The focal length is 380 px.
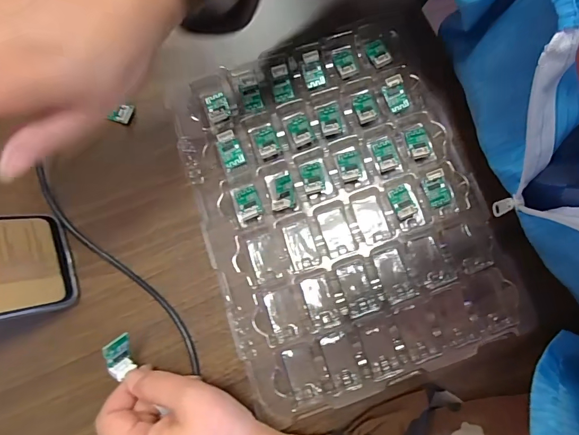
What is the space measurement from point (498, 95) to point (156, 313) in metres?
0.295

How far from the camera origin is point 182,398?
24.6 cm

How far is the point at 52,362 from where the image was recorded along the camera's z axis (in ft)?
1.040

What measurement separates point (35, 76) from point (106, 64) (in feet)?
0.102

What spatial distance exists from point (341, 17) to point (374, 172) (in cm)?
14.8

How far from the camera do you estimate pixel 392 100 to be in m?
0.318

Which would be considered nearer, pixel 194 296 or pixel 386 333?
pixel 386 333

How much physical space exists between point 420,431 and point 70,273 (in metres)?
0.282

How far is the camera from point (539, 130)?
0.194m

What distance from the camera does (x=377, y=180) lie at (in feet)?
0.965

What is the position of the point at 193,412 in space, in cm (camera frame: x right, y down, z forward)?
(-5.5, 11.7, 24.0)

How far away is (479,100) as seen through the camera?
25.7cm

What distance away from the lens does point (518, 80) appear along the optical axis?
21.9 cm

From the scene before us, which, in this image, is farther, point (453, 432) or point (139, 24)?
point (453, 432)

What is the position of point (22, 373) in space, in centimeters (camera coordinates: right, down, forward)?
(-19.7, 11.7, 31.8)

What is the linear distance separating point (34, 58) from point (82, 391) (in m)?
0.237

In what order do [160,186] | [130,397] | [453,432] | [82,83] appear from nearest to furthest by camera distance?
[82,83] < [453,432] < [130,397] < [160,186]

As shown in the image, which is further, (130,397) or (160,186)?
(160,186)

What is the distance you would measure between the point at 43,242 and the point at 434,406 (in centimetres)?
31.3

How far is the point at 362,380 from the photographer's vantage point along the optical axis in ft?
0.876

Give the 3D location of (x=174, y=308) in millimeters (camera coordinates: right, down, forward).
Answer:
(-87, 71, 312)

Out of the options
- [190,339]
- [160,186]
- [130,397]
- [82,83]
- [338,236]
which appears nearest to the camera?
[82,83]

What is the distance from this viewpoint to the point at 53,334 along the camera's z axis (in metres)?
0.321
